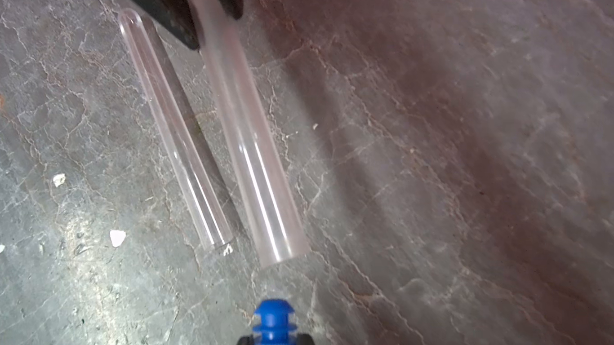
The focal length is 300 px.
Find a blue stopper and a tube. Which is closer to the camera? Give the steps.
Blue stopper: pixel (275, 330), depth ≈ 8.9 cm
Tube: pixel (209, 219), depth ≈ 16.1 cm
Comparison: 8.9 < 16.1
Answer: blue stopper
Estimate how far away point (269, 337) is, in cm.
8.9
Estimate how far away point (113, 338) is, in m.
0.148
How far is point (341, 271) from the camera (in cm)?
15.1
